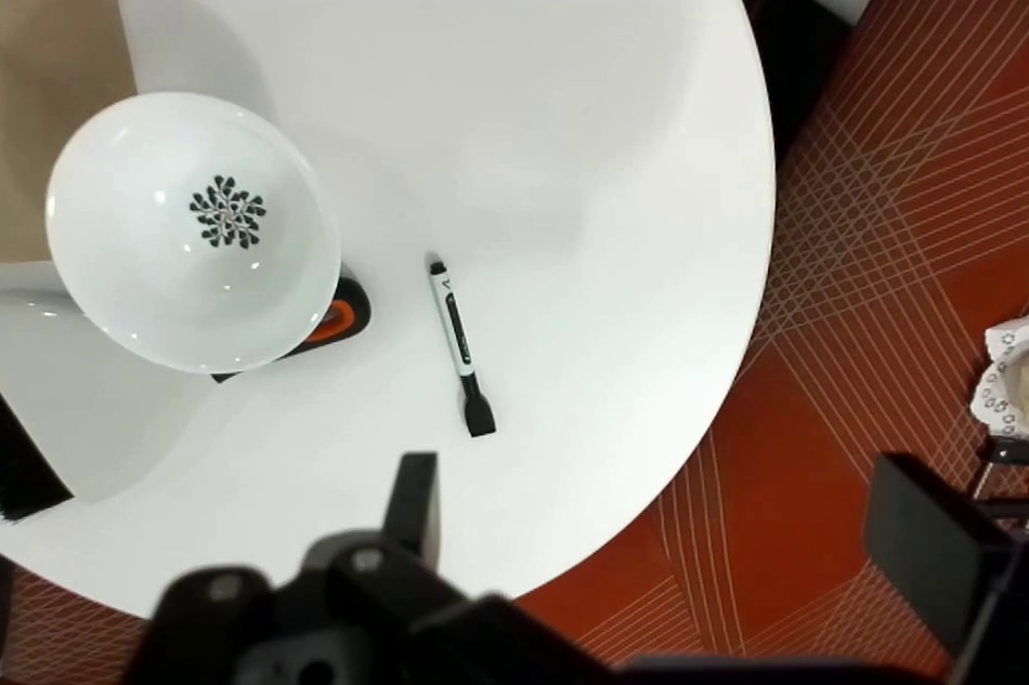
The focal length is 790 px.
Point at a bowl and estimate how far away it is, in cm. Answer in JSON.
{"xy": [194, 241], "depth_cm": 46.2}
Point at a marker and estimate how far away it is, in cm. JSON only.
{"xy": [478, 407], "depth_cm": 53.7}
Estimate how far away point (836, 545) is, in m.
0.977
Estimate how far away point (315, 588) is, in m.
0.114
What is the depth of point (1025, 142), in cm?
77.0
